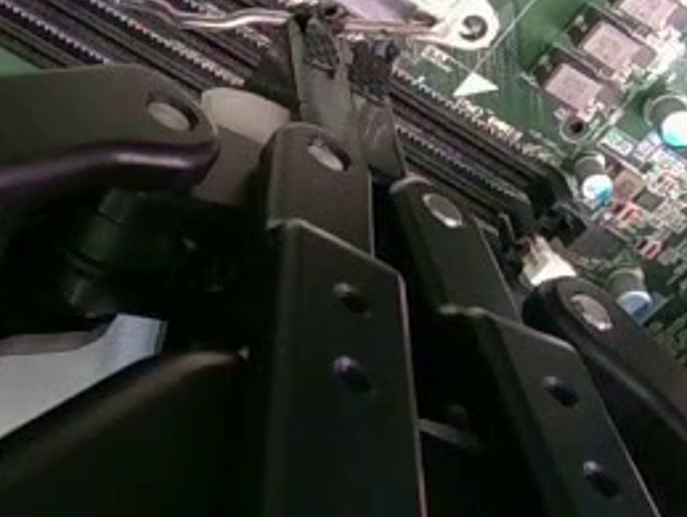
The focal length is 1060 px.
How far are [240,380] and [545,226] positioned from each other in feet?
0.46

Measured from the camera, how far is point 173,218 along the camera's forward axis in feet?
0.36

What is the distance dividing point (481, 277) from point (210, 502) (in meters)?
0.05

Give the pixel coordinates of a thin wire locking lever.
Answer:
(216, 22)

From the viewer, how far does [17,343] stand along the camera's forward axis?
0.11m

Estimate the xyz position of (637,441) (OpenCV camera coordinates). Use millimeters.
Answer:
(30, 18, 113)

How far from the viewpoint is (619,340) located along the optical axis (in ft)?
0.40

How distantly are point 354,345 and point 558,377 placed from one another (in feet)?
0.07

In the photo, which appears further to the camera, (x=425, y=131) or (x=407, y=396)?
(x=425, y=131)

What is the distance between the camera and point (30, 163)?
0.308ft

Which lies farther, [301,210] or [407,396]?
[301,210]

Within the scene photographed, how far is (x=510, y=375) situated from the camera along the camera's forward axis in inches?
3.91

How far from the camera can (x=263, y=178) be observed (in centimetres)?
11.5

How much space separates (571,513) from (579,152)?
0.15 metres

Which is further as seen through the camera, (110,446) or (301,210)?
(301,210)

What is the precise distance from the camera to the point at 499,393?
9.7 cm

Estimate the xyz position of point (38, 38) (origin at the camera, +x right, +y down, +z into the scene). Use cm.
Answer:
(-6.0, -4.3, 19.9)

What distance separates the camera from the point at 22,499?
0.07 m
